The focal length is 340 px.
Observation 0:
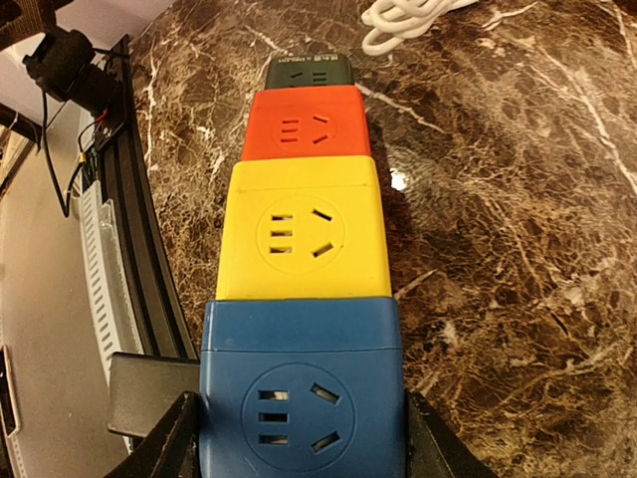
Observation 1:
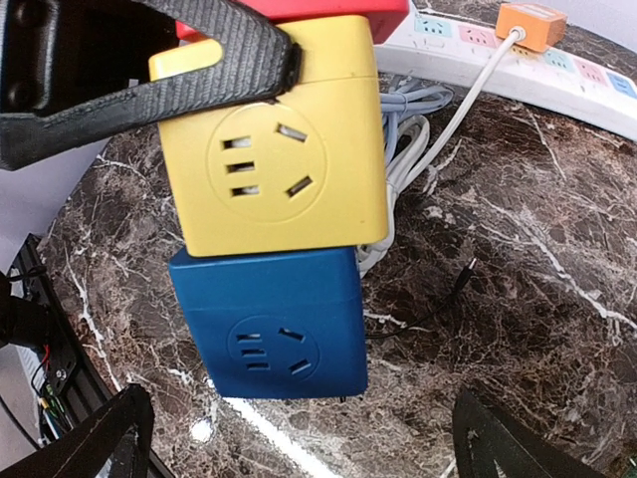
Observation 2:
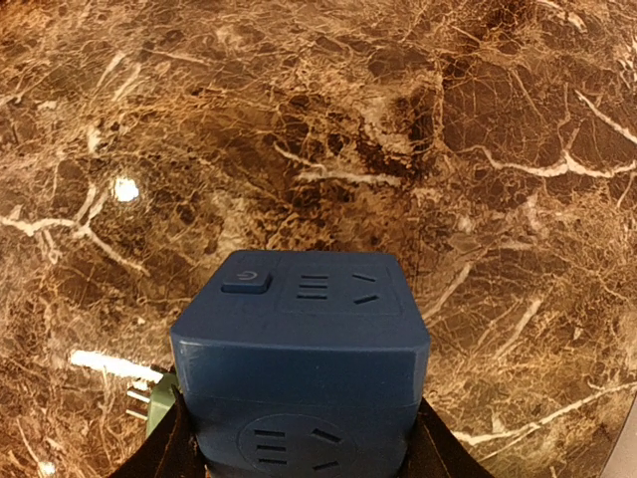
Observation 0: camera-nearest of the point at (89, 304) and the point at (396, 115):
point at (396, 115)
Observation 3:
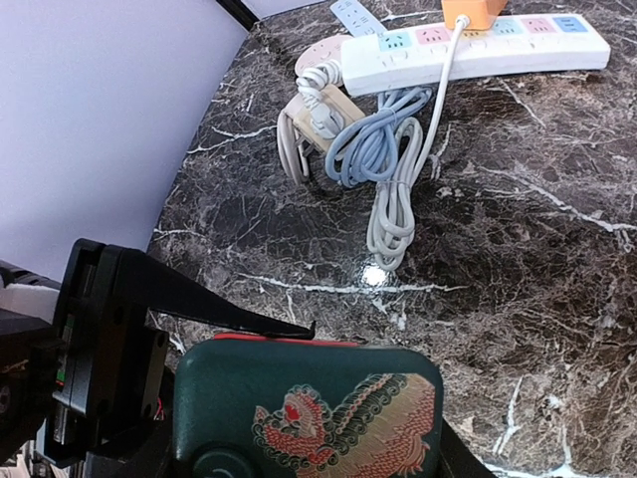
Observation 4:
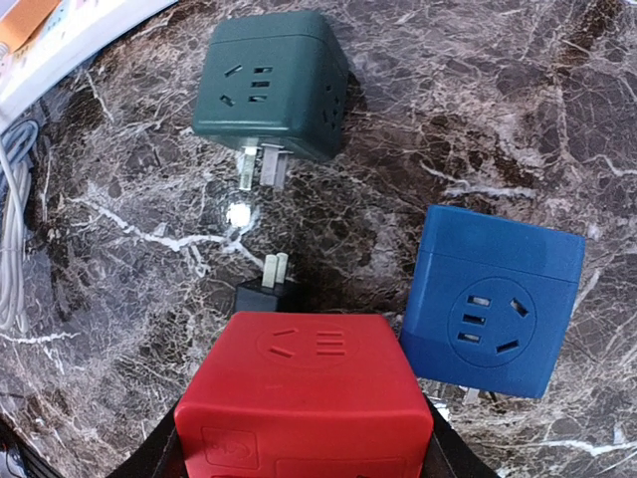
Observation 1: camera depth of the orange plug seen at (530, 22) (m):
0.208
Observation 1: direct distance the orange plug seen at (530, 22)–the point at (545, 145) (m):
0.116
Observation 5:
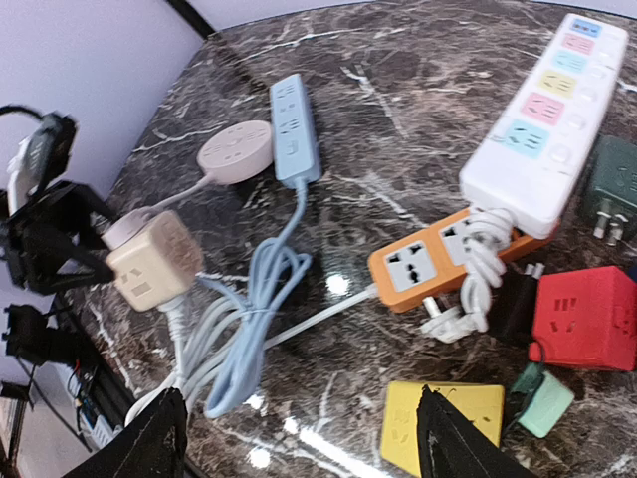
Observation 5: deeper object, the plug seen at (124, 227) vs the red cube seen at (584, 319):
plug
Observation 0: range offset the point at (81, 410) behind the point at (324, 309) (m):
0.190
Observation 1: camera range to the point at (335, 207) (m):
0.086
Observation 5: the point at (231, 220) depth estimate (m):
0.418
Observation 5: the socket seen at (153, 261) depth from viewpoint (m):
0.238
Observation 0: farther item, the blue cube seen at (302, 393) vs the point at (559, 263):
point at (559, 263)
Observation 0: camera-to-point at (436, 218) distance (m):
0.203
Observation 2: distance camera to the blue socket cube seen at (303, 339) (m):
0.073
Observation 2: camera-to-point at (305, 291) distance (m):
0.092
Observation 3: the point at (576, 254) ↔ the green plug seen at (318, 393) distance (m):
0.292
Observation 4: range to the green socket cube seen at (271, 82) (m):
0.123
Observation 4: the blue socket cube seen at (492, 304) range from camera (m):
0.099
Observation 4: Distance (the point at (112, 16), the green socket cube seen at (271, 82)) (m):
0.174
